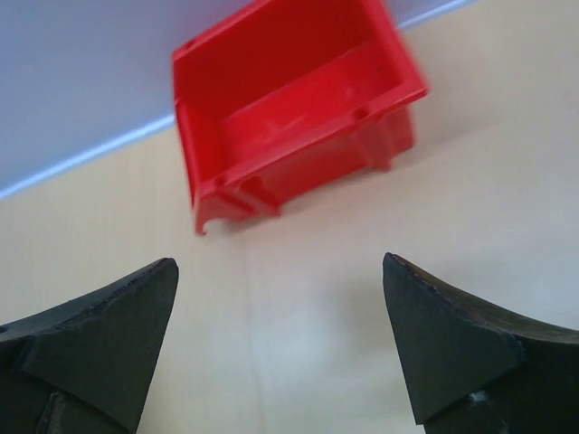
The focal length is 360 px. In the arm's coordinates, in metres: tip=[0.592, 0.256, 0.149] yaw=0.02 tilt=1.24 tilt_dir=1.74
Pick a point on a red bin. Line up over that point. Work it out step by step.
Red bin: pixel (294, 92)
Where the gripper would land: (350, 295)
Error right in the image ≈ -0.033 m
Error up in the image ≈ 0.167 m
Image right, in the arm's axes = (cos(yaw), sin(yaw)) = (cos(0.02), sin(0.02)) = (1.000, 0.020)
Image up, in the arm's axes = (-sin(yaw), cos(yaw)) = (-0.020, 1.000)
Move = error right × image right + error up × image up = -0.033 × (1.000, 0.020) + 0.167 × (-0.020, 1.000) = (-0.036, 0.166) m
Target = tip + move = (0.592, 0.256) + (-0.036, 0.166) = (0.556, 0.422) m
Distance to move = √((-0.036)² + 0.166²) = 0.170 m
Lined up to begin with (within 0.02 m)? 0.170 ≥ 0.02, so no
